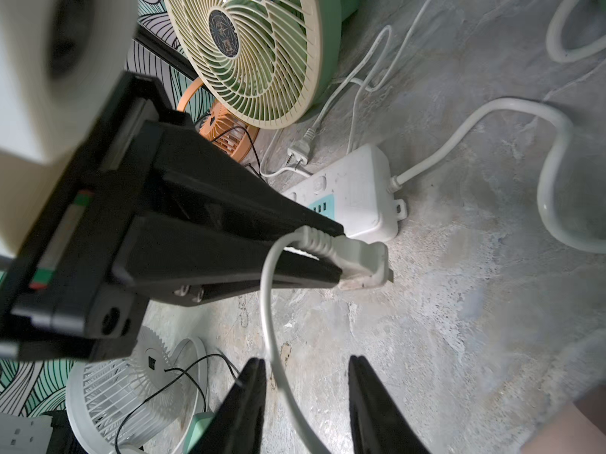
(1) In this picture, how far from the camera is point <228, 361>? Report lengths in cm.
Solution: I'd say 32.2 cm.
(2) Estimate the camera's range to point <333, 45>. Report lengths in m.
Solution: Around 0.282 m.
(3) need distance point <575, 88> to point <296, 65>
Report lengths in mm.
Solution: It's about 232 mm.
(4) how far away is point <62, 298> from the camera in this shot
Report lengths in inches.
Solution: 3.1 in, roughly.
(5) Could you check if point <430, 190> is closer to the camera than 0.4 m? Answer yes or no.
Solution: Yes
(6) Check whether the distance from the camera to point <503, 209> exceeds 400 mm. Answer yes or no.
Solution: No
